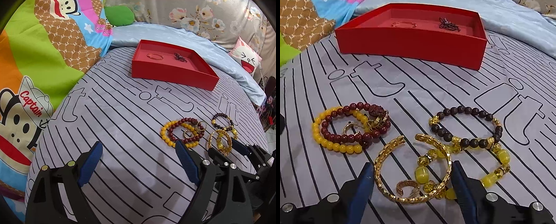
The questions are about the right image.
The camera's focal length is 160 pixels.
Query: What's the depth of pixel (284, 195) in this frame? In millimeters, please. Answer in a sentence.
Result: Seen from the camera, pixel (284, 195) lies at a depth of 98 mm.
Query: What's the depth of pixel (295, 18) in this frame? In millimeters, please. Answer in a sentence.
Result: Seen from the camera, pixel (295, 18) lies at a depth of 306 mm.
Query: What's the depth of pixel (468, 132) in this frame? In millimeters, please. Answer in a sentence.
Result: Seen from the camera, pixel (468, 132) lies at a depth of 152 mm.
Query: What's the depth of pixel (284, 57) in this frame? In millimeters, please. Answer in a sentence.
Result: Seen from the camera, pixel (284, 57) lies at a depth of 281 mm.
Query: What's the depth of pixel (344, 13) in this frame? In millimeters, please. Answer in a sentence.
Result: Seen from the camera, pixel (344, 13) lies at a depth of 409 mm.
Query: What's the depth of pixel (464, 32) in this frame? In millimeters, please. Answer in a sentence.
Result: Seen from the camera, pixel (464, 32) lies at a depth of 347 mm.
